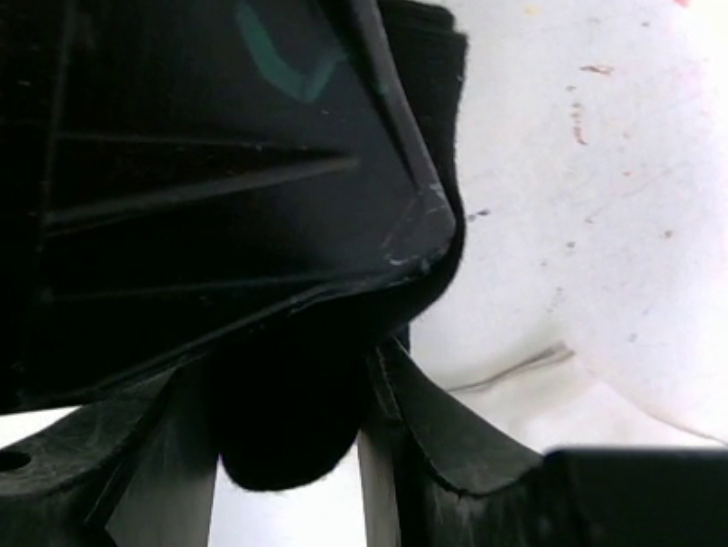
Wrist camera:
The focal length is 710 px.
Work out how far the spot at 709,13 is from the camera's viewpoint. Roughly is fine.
Estimated at 19cm.
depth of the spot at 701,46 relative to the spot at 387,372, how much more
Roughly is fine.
Something like 9cm.
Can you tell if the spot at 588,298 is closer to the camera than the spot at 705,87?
No.
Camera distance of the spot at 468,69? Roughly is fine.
About 19cm from the camera.
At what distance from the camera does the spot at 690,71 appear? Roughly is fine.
Estimated at 20cm.
